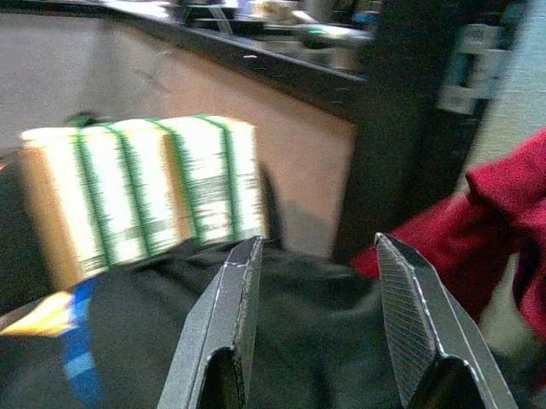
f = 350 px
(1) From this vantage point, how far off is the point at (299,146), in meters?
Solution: 0.62 meters
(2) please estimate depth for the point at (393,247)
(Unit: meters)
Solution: 0.10 meters
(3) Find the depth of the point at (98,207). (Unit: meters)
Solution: 0.34 meters
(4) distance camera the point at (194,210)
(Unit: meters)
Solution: 0.39 meters
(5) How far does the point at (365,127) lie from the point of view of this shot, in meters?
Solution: 0.42 meters
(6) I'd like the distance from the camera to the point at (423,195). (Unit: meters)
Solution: 0.38 meters
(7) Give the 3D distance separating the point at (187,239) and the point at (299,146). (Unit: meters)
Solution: 0.30 meters
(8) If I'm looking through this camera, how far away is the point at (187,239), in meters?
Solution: 0.39 meters
